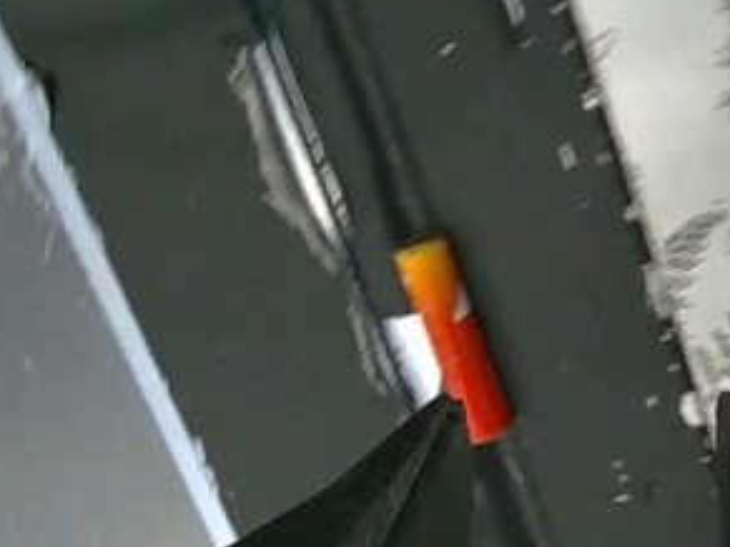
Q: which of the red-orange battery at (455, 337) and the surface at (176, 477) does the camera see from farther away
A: surface at (176, 477)
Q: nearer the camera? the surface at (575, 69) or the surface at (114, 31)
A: surface at (575, 69)
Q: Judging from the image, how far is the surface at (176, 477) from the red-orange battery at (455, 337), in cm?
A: 9.0
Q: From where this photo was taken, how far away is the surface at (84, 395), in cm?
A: 27.7
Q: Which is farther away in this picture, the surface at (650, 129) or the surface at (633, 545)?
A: surface at (633, 545)
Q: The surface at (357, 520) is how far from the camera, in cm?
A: 9.8
